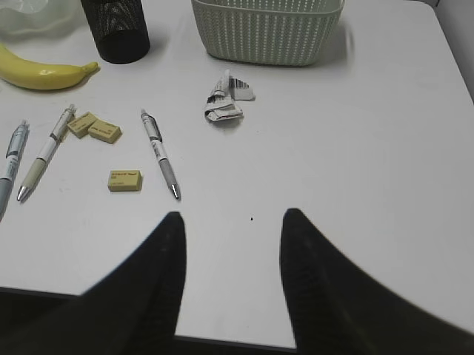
Find which of the eraser at (124, 180) and the banana is closer to the robot's fingertips. eraser
How far must the end effector travel sideways and vertically to aim directly at the basket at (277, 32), in cm? Positive means right and down. [6.1, -3.4]
Whether the pen holder at (117, 25) is to the gripper's right. (Y/N) N.
The basket: still ahead of the fingertips after they advance 60 centimetres in the direction they face? (Y/N) N.
Which way, and how far, should the hand shift sideways to be centered on the blue-grey click pen at (18, 138), in cm? Count right as positive. -24.3
